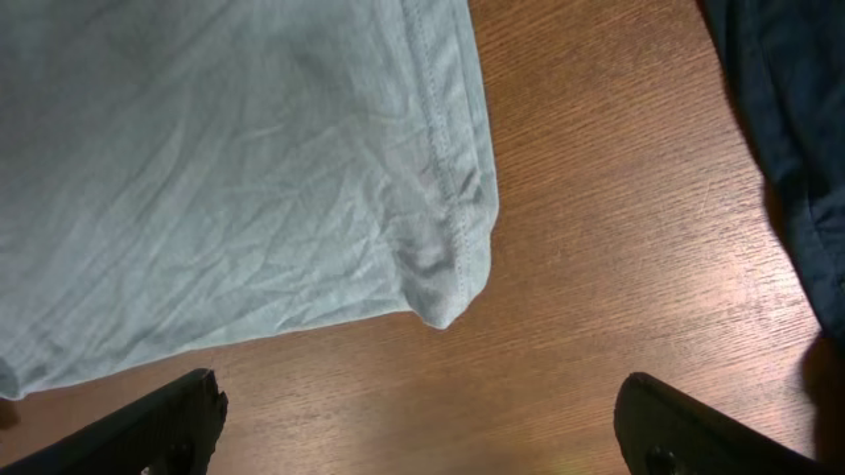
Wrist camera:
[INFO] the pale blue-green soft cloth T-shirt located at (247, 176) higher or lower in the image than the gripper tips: Higher.
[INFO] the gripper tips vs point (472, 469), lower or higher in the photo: Higher.
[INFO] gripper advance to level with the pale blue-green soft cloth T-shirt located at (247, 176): 0.16 m.
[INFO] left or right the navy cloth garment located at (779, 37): Right.
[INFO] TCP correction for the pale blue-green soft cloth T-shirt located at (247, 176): 0.10 m to the left / 0.00 m up.
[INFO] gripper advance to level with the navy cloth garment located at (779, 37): 0.11 m.
